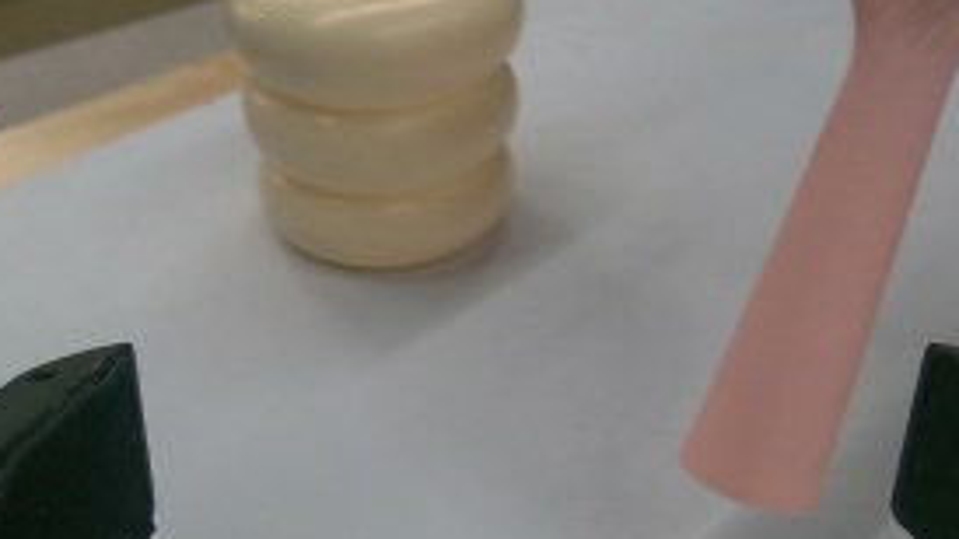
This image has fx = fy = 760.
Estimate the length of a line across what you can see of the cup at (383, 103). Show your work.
True size ≈ 9.6 cm
Edge pixels: (246, 103), (516, 103)
Size in the image = 516 − 246 = 270 px
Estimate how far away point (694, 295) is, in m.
0.282
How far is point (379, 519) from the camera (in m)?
0.213
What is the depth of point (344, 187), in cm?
26.5
